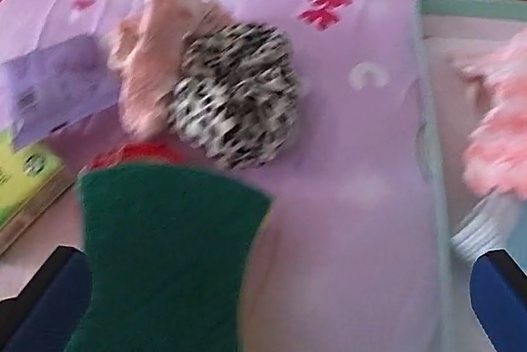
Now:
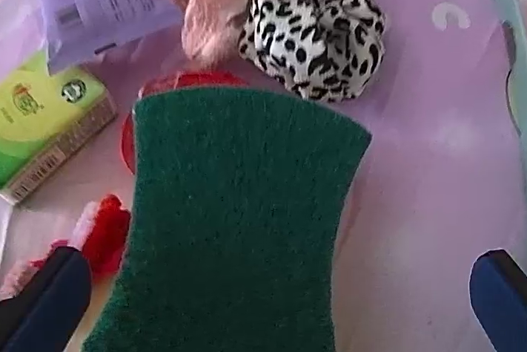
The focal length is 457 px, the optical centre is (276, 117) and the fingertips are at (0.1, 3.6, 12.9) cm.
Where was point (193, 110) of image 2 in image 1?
[123, 185]
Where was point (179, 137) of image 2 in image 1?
[112, 207]
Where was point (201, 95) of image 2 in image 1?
[129, 172]
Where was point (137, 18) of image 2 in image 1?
[85, 99]
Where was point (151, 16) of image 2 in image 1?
[97, 96]
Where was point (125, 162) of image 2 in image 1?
[78, 225]
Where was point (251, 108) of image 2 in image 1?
[168, 181]
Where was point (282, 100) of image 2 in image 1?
[193, 174]
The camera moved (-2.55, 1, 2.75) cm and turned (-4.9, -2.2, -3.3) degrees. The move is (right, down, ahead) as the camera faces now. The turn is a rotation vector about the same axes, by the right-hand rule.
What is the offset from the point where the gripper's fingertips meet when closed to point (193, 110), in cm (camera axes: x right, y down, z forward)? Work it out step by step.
Same point in image 1: (123, 185)
Lens distortion: too large to triangulate
Depth by eye: about 13.6 cm
Right of the camera = (x - centre x) * depth / focal length = (193 - 276) * 13.6 / 457 = -2.5 cm
Down from the camera = (y - centre y) * depth / focal length = (110 - 117) * 13.6 / 457 = -0.2 cm
From the fingertips = (right, down, depth) - fingertips = (-2.5, -0.2, 13.6) - (0.1, 3.6, 12.9) = (-2.6, -3.8, 0.7) cm
Would closing now pinch that exact spot? no
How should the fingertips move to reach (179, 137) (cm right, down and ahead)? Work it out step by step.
Same point in image 1: (112, 207)
Lens distortion: too large to triangulate
Depth by eye: about 13.3 cm
Right of the camera = (x - centre x) * depth / focal length = (179 - 276) * 13.3 / 457 = -2.8 cm
Down from the camera = (y - centre y) * depth / focal length = (137 - 117) * 13.3 / 457 = 0.6 cm
From the fingertips = (right, down, depth) - fingertips = (-2.8, 0.6, 13.3) - (0.1, 3.6, 12.9) = (-2.9, -3.0, 0.4) cm
Would closing now pinch that exact spot? no
